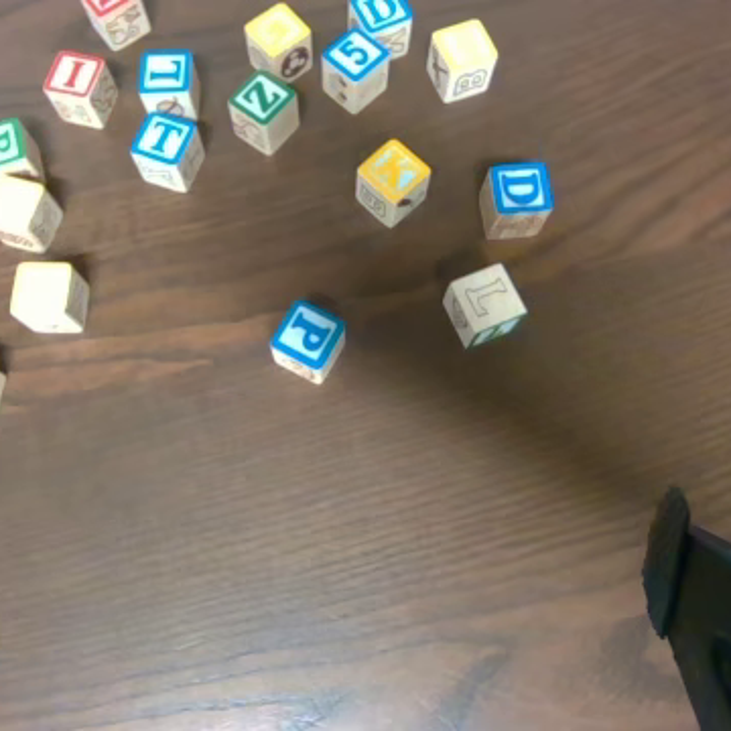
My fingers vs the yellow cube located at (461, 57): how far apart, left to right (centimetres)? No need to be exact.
Right by 9 centimetres.
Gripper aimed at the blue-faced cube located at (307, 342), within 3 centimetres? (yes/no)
No.
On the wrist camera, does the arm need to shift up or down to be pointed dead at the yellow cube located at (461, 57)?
Up.
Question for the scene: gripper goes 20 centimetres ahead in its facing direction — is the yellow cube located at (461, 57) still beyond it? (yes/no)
Yes.
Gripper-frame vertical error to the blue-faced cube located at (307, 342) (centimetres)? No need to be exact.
Down by 6 centimetres.
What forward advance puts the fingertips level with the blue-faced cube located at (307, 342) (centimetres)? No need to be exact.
Around 24 centimetres.
